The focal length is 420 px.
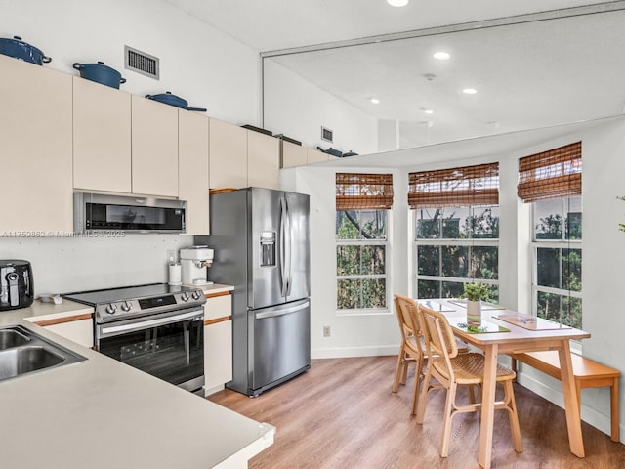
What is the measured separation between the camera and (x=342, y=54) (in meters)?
4.00

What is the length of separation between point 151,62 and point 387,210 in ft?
9.15

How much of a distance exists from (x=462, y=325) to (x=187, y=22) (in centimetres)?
348

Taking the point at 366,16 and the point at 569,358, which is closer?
the point at 569,358

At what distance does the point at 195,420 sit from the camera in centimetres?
105

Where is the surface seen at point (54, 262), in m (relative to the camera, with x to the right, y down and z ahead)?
(-1.80, 0.19, 2.91)

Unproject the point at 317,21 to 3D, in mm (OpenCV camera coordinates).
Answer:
(48, -1901, 3721)

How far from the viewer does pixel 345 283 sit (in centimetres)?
472

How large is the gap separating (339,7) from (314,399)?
3.24 meters

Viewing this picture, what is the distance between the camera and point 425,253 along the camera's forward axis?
15.4ft

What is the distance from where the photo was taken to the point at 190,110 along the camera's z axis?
3605 millimetres

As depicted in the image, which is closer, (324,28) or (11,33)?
(11,33)

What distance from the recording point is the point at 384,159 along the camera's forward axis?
4.18 metres

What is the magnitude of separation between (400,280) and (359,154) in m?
1.53

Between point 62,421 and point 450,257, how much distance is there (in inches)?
160

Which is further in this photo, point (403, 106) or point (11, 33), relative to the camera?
point (403, 106)

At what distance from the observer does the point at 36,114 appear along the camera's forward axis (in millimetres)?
2516

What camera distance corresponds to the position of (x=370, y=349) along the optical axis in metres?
4.61

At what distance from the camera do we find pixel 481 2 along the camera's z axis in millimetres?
3225

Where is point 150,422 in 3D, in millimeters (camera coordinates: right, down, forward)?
(-399, 464, 1030)

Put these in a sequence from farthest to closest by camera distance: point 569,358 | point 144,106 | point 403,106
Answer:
point 403,106 → point 144,106 → point 569,358

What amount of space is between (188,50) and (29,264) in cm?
233

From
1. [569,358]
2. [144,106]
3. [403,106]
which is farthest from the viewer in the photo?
[403,106]
